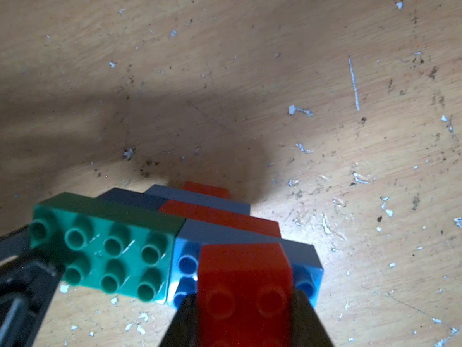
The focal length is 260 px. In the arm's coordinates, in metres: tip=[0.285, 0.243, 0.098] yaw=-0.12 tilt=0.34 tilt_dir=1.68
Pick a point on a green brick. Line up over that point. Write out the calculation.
Green brick: at (112, 242)
Going straight down, the gripper lands at: (235, 307)
Offset right in the picture ~ -0.052 m
Offset up in the picture ~ 0.016 m
Picture right, in the arm's axes = (cos(yaw), sin(yaw)) = (cos(-0.12), sin(-0.12)) = (0.993, -0.120)
Picture up, in the arm's axes = (-sin(yaw), cos(yaw)) = (0.120, 0.993)
Move = offset right * picture right + offset up * picture up = -0.052 * (0.993, -0.120) + 0.016 * (0.120, 0.993) = (-0.050, 0.022) m
Target = tip + move = (0.285, 0.243) + (-0.050, 0.022) = (0.235, 0.265) m
Length of the move = sqrt((-0.050)**2 + 0.022**2) = 0.055 m
Already lined up (within 0.02 m)? 0.055 >= 0.02, so no
